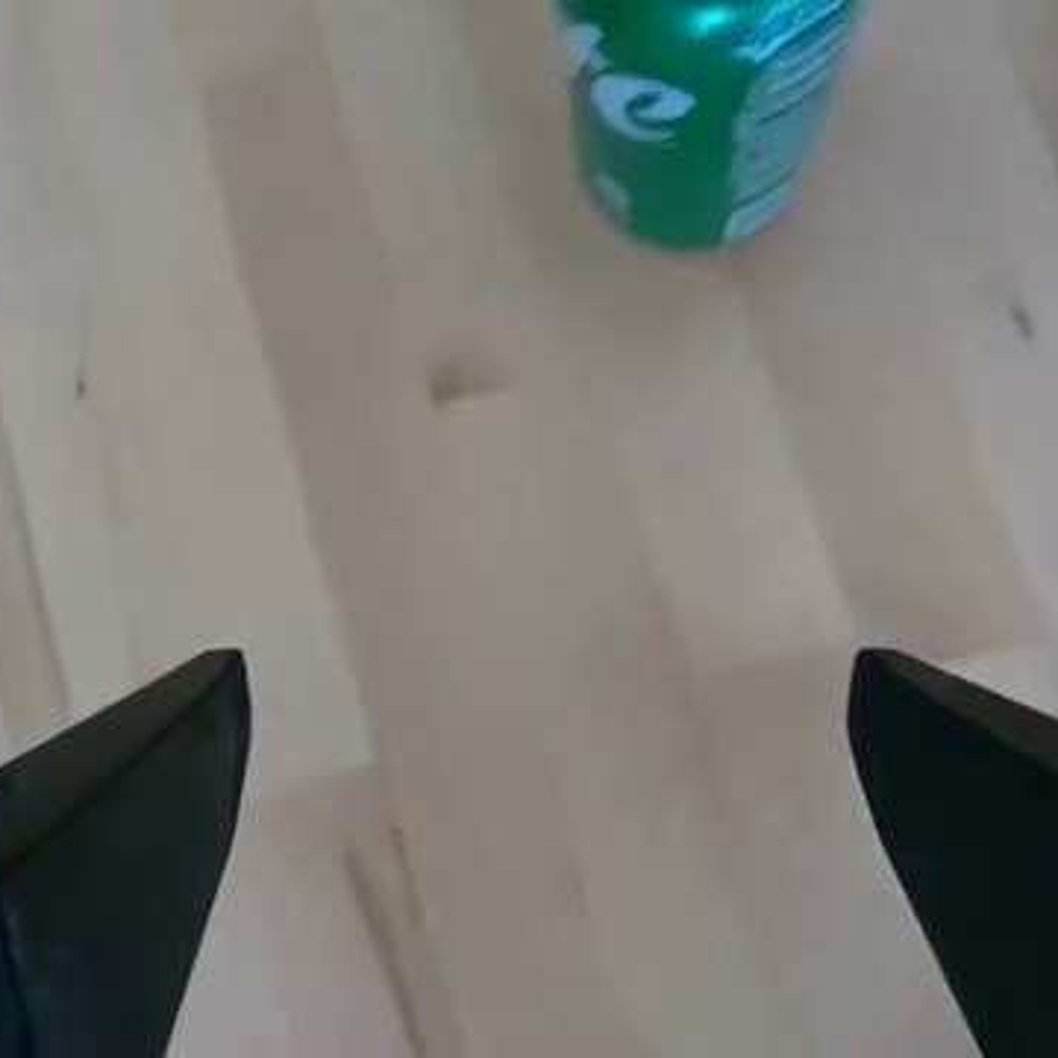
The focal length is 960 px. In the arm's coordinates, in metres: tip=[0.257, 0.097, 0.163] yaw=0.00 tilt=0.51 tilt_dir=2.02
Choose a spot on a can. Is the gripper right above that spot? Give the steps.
Can: pixel (712, 119)
Where the gripper would land: (651, 650)
Offset right in the picture ≈ 0.019 m
Offset up in the picture ≈ 0.112 m
Picture right, in the arm's axes = (cos(yaw), sin(yaw)) = (cos(0.00), sin(0.00)) = (1.000, 0.000)
Picture up, in the arm's axes = (-sin(yaw), cos(yaw)) = (0.000, 1.000)
Move = offset right × picture right + offset up × picture up = 0.019 × (1.000, 0.000) + 0.112 × (0.000, 1.000) = (0.019, 0.112) m
Goal = tip + move = (0.257, 0.097) + (0.019, 0.112) = (0.276, 0.209) m
Length of the move = √(0.019² + 0.112²) = 0.114 m
Lined up (within 0.02 m)? 0.114 ≥ 0.02, so no
